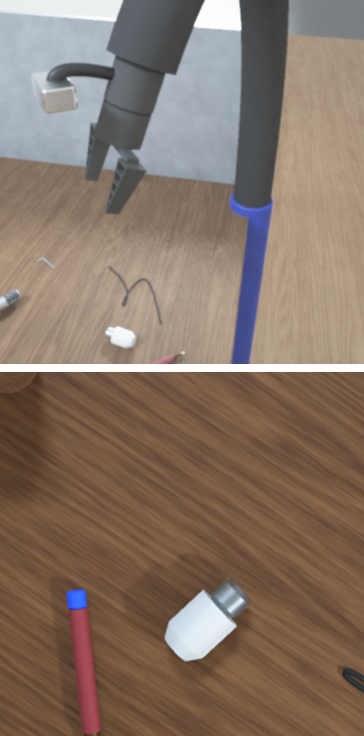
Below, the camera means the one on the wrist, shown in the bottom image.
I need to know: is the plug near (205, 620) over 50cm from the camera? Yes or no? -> no
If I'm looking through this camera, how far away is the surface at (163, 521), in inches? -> Approximately 15in.
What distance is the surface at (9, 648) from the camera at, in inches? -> Roughly 15in from the viewpoint.
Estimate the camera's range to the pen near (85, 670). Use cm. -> The depth is 38cm.
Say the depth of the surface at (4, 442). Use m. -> Somewhere near 0.38m.
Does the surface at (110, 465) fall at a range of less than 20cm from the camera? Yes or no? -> no
